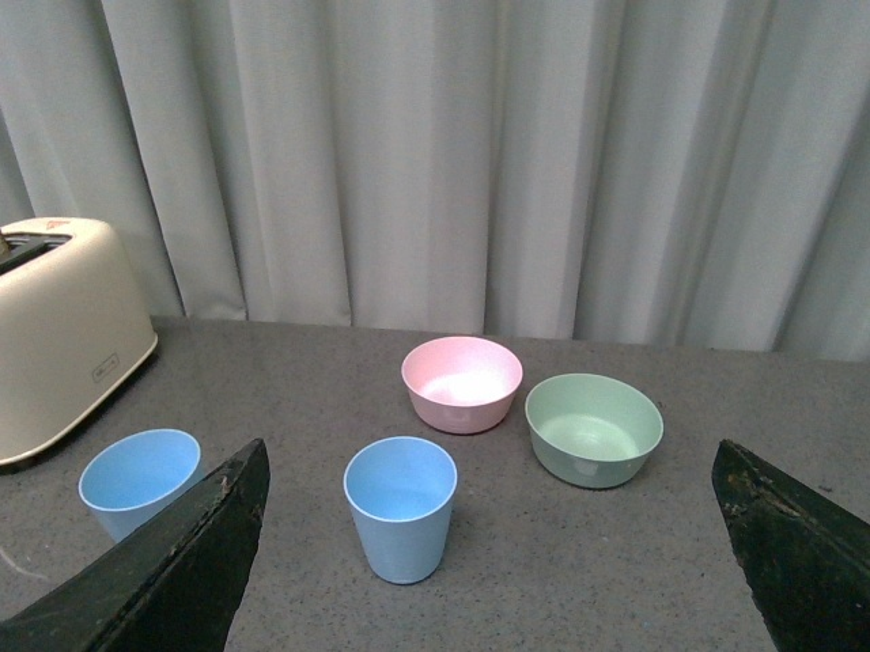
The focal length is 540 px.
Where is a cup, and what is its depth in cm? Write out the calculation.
Position in the image: (400, 481)
Endpoints: (381, 577), (409, 436)
Size in the image = √((409 - 381)² + (577 - 436)²) = 144 px
Actual size ≈ 9.9 cm
Distance from the camera = focal length · actual size / size in the image = 540 · 9.9 / 144 = 37.1 cm
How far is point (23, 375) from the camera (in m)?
0.467
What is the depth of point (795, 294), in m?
0.648
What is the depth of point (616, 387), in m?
0.518
